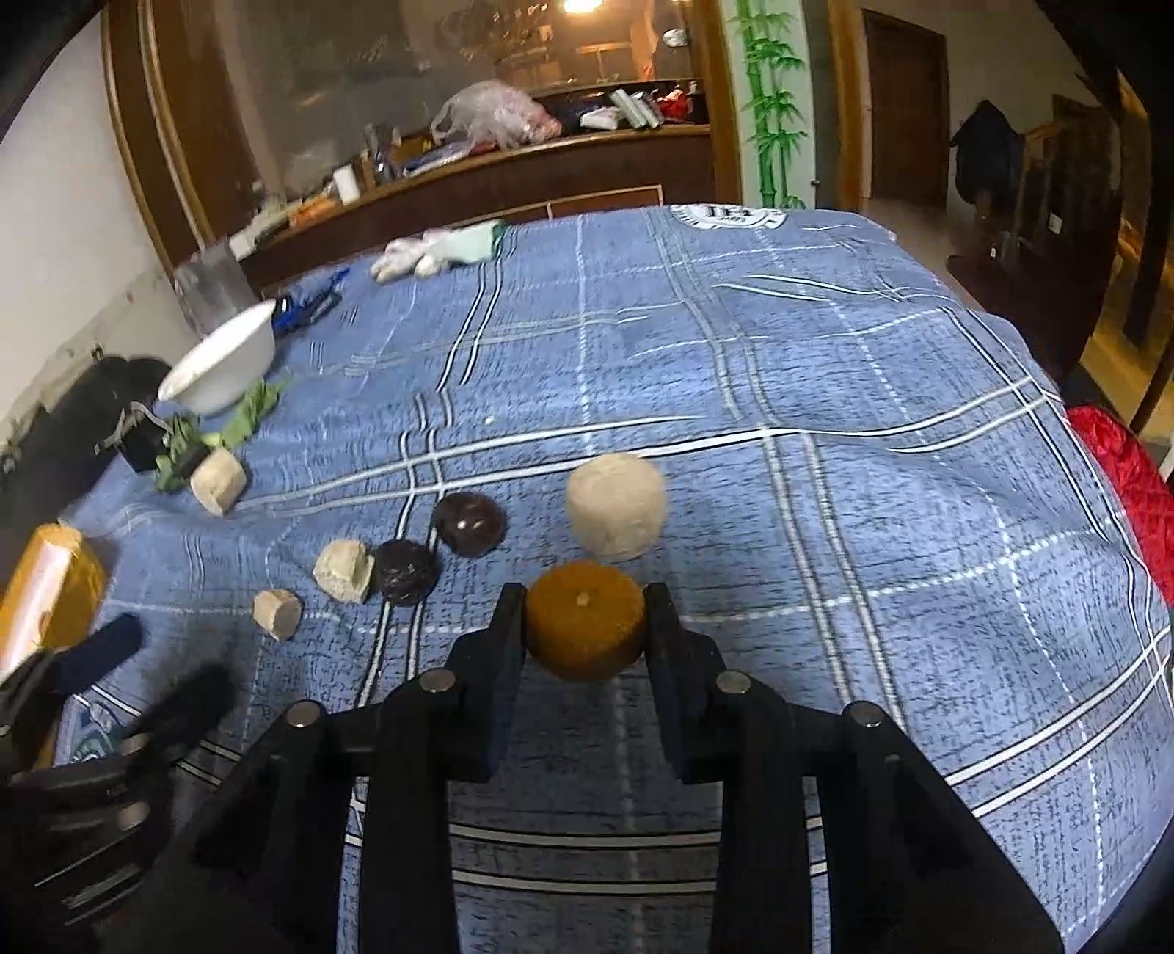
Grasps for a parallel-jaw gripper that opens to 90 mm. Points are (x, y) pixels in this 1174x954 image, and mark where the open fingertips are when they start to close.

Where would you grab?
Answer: [[543, 535], [696, 505]]

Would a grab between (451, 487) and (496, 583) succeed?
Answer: Yes

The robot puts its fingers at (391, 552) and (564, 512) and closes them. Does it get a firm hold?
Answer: No

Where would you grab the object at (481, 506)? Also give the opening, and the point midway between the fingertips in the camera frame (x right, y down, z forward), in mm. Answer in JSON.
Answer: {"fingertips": [[426, 488], [531, 583]], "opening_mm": 72, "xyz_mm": [-42, 18, 170]}

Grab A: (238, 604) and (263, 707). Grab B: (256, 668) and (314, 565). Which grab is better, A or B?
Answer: B

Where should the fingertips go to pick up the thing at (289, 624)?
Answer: [[252, 685], [323, 553]]

